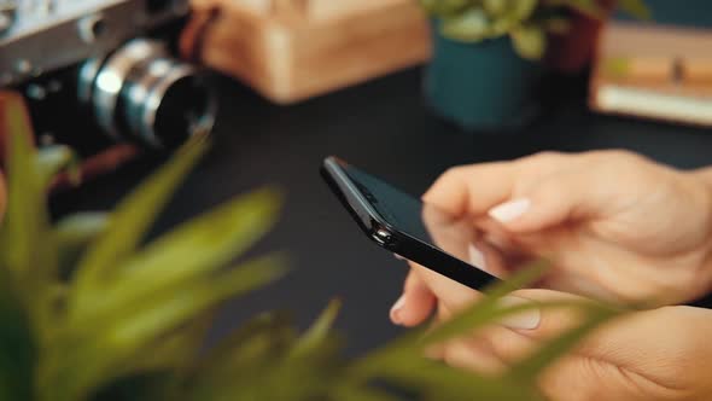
the plant pot at pixel 482,83 measured width: 0.076 m
the blurred green leaf at pixel 192,249 measured width: 0.016 m
range to the blurred green leaf at pixel 192,249: 0.379 m
more distant: the plant pot at pixel 482,83 or the black smartphone at pixel 407,224: the plant pot
